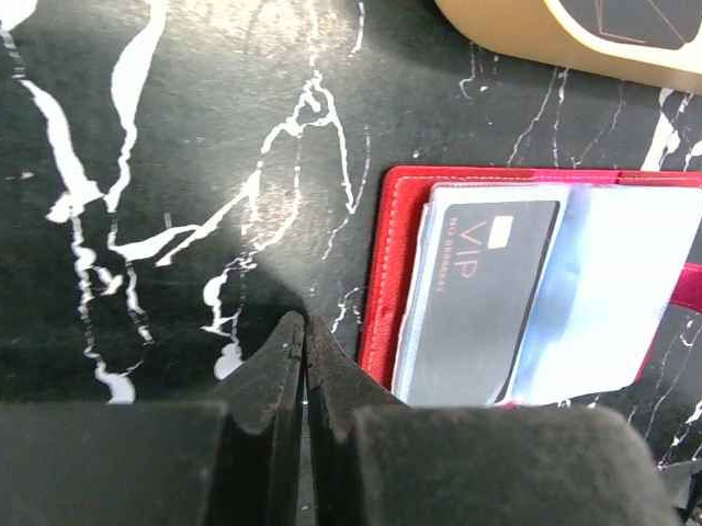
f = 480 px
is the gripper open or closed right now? the gripper is closed, with its tips together.
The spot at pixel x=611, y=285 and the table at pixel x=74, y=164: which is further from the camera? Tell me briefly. Probably the spot at pixel x=611, y=285.
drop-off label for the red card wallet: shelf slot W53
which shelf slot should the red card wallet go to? it should go to shelf slot W53.
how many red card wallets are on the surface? there is one red card wallet.
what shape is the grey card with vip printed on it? it's a rectangle with rounded corners.
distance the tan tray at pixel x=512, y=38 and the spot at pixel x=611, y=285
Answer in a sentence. It comes to 12cm.
